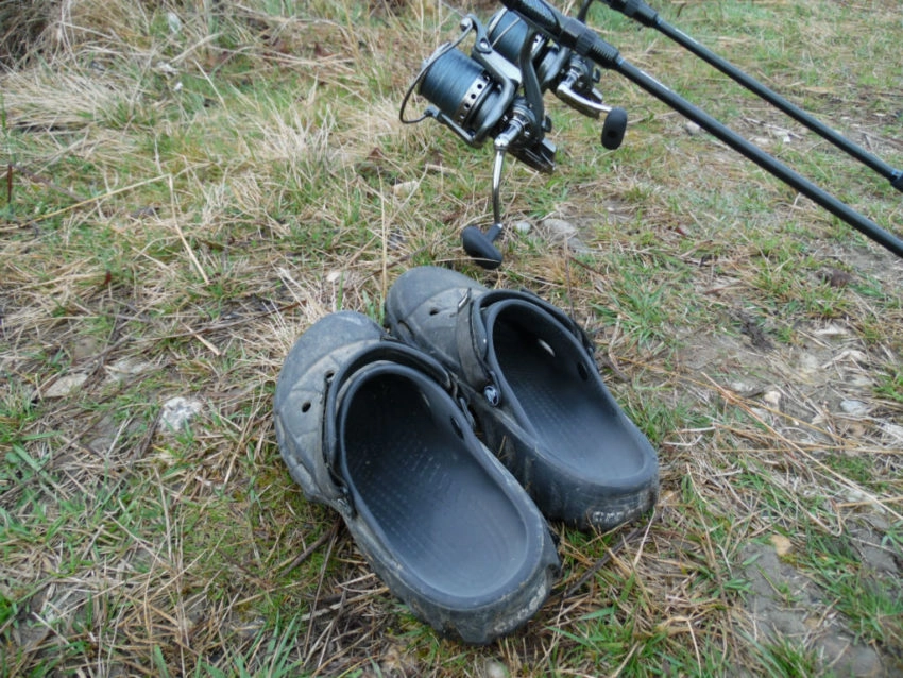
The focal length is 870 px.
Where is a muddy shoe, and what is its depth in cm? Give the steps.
Pixel: (411, 480)
Opposite edges: (303, 334), (520, 624)
Size in pixels = sqrt((520 - 303)^2 + (624 - 334)^2) = 362 px
Actual size ≈ 25.0 cm
Depth = focal length * actual size / size in pixels = 870 * 25.0 / 362 = 60.1 cm
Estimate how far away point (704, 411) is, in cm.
72.8
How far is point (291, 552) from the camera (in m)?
0.62
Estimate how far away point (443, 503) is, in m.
0.61
